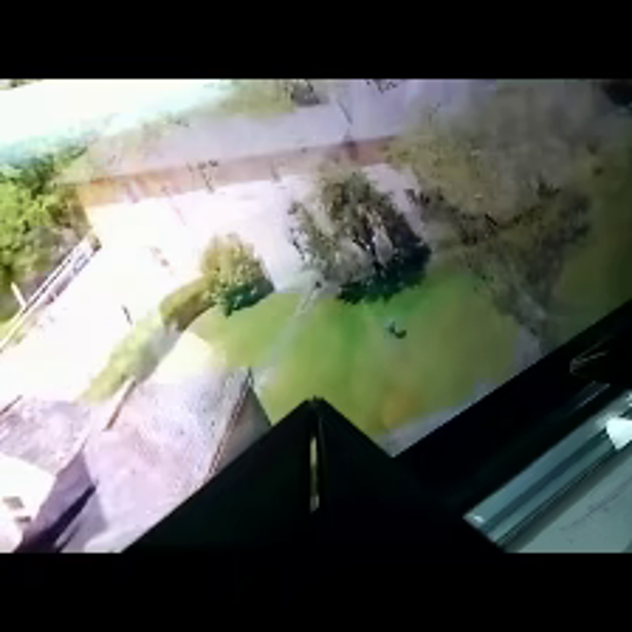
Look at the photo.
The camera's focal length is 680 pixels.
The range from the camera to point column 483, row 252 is 20.6 inches.
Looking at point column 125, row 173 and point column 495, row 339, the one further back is point column 495, row 339.
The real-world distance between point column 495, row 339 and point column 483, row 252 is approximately 2.7 inches.
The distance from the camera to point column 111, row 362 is 15.5 inches.
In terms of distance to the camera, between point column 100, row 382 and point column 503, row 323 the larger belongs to point column 503, row 323.
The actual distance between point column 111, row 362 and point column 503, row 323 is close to 11.8 inches.
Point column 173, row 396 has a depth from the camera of 16.0 inches.
